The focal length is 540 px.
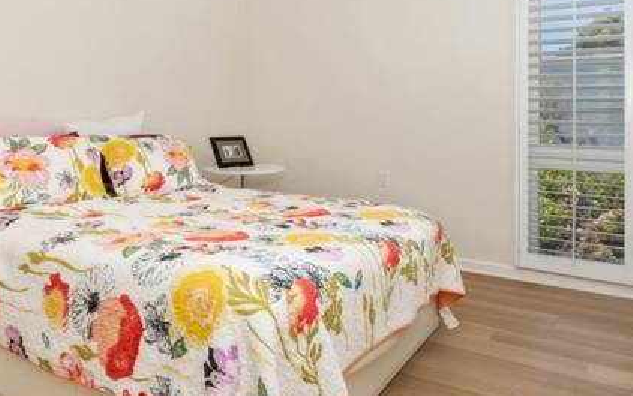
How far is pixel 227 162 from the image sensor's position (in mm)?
4317

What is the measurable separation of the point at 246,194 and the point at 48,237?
1.27 metres

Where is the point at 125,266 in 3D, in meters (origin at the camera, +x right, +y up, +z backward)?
(-0.61, -0.21, -1.71)

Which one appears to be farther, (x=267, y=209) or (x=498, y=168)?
(x=498, y=168)

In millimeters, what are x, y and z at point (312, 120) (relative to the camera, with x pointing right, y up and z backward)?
(-42, 668, -4534)

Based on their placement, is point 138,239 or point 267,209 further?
point 267,209

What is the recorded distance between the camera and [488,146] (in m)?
3.80

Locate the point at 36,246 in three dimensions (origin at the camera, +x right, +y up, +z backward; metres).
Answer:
(-1.02, -0.17, -1.93)

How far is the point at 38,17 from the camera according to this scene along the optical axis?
3076 millimetres

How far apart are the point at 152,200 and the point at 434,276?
1.49 m

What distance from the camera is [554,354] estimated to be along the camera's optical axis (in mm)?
2689

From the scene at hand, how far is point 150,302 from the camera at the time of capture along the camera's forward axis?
5.27ft

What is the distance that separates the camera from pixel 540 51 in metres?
3.58

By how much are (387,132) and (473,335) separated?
5.86ft

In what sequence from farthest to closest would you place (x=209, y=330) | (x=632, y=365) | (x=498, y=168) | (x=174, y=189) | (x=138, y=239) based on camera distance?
(x=498, y=168) > (x=174, y=189) > (x=632, y=365) > (x=138, y=239) > (x=209, y=330)

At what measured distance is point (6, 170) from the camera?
98.0 inches

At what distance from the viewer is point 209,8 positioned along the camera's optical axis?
437cm

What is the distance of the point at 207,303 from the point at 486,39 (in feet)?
9.87

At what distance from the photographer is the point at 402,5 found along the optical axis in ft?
13.1

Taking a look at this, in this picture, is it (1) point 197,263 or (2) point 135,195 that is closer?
(1) point 197,263

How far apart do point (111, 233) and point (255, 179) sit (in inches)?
110

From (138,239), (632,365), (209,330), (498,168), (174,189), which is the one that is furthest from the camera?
(498,168)

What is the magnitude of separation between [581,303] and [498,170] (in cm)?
96
